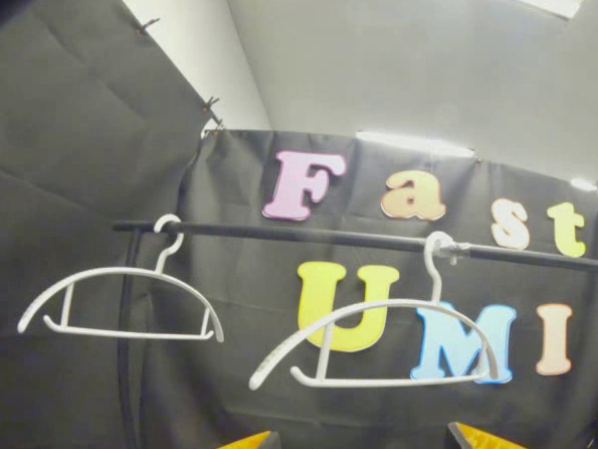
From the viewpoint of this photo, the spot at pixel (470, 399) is 27.4 inches away.
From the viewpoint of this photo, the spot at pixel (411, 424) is 27.7 inches away.
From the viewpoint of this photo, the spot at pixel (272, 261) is 41.1 inches away.
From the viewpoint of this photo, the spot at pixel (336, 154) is 50.1 inches away.
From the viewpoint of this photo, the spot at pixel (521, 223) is 34.8 inches away.
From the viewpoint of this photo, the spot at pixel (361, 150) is 49.6 inches away.
